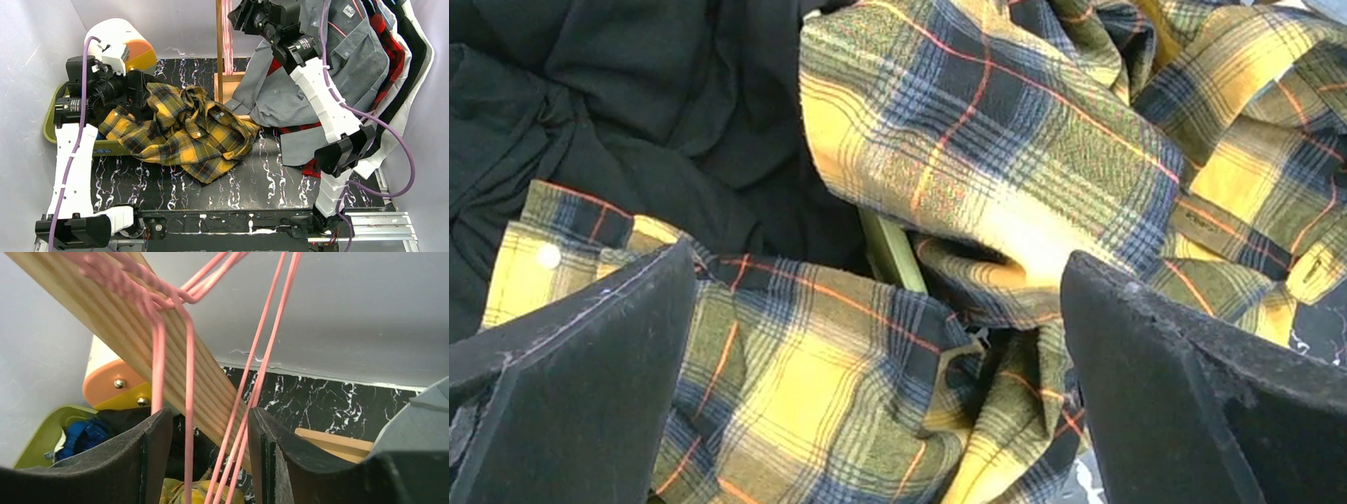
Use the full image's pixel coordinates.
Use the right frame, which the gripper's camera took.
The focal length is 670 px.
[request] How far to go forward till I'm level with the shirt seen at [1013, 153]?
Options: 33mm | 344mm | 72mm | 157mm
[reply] 72mm
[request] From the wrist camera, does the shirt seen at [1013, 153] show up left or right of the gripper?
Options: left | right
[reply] right
